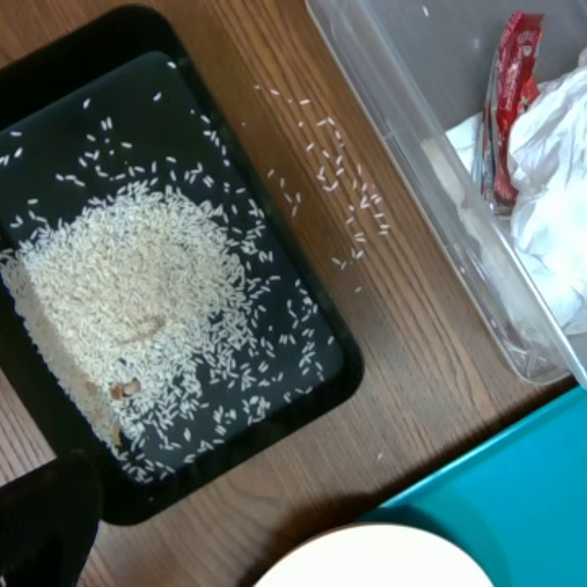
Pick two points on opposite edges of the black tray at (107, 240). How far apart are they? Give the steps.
Real size ≈ 28.6 cm
Edges: (6, 69), (240, 462)
Size in pixels = √((240 − 6)² + (462 − 69)²) = 457 px
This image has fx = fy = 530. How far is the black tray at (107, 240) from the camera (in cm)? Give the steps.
Distance = focal length × real size / size in pixels = 530 × 28.6 / 457 = 33.2 cm
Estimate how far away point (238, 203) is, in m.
0.351
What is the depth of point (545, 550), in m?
0.374
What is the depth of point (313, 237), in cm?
35.8
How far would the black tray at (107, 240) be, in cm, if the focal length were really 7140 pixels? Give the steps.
Distance = focal length × real size / size in pixels = 7140 × 28.6 / 457 = 446.8 cm
